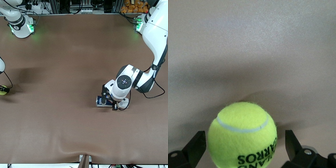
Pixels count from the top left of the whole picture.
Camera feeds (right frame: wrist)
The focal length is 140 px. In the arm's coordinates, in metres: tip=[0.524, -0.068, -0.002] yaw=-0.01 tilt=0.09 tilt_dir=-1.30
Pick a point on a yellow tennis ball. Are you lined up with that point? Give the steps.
Yellow tennis ball: at (242, 133)
Going straight down, the gripper lands at: (245, 132)
Offset right in the image ≈ 0.000 m
Offset up in the image ≈ 0.030 m
Image right, in the arm's axes = (cos(yaw), sin(yaw)) = (cos(-0.01), sin(-0.01)) = (1.000, -0.010)
Image up, in the arm's axes = (-sin(yaw), cos(yaw)) = (0.010, 1.000)
Move = offset right * image right + offset up * image up = 0.000 * (1.000, -0.010) + 0.030 * (0.010, 1.000) = (0.000, 0.030) m
New position = tip + move = (0.524, -0.068) + (0.000, 0.030) = (0.524, -0.038) m
Length of the move = sqrt(0.000^2 + 0.030^2) = 0.030 m
Lined up (within 0.02 m)? 0.030 >= 0.02, so no
